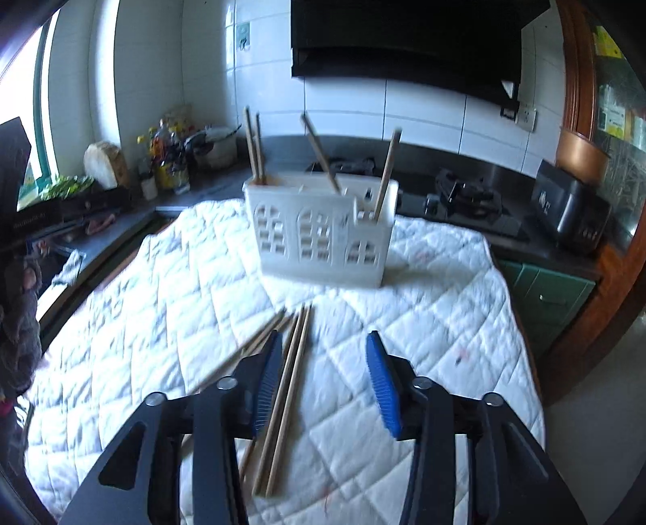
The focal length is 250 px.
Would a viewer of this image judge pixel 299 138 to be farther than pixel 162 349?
Yes

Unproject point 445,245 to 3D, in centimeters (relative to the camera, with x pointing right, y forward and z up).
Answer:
(24.4, 44.6, 5.8)

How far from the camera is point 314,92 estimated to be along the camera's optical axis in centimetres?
81.8

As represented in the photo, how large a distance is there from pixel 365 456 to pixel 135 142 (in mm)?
1220

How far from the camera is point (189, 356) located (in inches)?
10.27

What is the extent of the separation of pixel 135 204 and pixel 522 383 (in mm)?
1166

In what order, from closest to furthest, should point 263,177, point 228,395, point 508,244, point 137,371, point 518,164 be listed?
point 228,395 < point 137,371 < point 263,177 < point 508,244 < point 518,164

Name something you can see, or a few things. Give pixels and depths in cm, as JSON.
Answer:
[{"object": "quilt", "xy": [161, 306], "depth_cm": 32.3}, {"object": "white caddy", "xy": [323, 238], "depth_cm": 31.3}]

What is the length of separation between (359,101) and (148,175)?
867mm

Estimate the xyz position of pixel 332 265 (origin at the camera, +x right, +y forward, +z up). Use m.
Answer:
(0.014, 0.338, 0.013)

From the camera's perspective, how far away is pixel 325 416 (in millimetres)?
216

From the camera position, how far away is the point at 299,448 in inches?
7.48

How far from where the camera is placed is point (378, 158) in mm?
923

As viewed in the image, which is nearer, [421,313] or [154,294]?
[421,313]

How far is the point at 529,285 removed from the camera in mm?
536

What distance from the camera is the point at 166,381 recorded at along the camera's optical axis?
23.1cm

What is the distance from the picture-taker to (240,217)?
1.753ft

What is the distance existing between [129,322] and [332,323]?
12.20 inches
